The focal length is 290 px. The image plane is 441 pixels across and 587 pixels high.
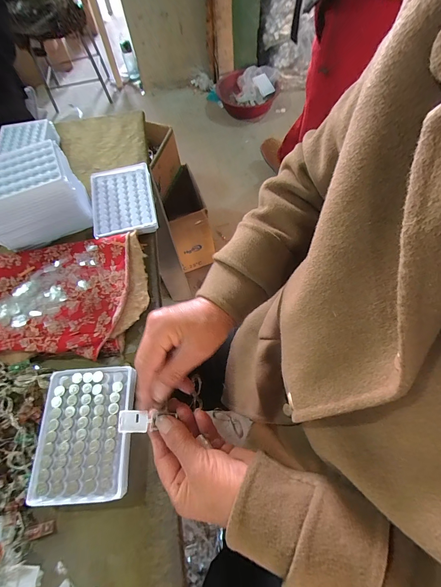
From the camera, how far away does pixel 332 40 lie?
64.2 centimetres

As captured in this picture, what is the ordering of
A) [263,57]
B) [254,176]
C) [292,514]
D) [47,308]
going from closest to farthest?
[292,514]
[47,308]
[254,176]
[263,57]

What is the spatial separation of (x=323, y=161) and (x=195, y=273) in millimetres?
972

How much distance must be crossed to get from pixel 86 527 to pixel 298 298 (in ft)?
1.002

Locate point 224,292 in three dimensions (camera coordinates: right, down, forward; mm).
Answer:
(4, -1, 293)

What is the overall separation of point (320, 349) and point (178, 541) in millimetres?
237

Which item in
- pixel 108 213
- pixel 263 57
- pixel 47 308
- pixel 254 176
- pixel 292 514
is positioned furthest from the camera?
pixel 263 57

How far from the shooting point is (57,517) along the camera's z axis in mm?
287

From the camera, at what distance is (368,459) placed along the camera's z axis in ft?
0.648

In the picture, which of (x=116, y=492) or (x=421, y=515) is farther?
(x=116, y=492)

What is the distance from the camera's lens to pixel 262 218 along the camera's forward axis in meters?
0.326

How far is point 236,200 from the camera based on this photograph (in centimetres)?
140.1

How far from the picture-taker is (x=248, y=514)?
21.3 cm

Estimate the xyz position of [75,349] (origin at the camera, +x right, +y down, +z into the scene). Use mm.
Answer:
(-178, 70, 351)

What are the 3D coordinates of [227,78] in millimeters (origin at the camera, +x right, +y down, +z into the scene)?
(41, -1288, 1708)

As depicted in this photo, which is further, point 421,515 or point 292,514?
point 292,514

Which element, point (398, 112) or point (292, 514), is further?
point (292, 514)

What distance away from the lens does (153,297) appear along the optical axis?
0.394 metres

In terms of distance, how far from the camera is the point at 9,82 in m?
0.805

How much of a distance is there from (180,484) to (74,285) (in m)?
0.280

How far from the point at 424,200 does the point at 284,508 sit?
226mm

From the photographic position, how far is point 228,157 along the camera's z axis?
1.551 metres

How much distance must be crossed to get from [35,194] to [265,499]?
0.418 meters
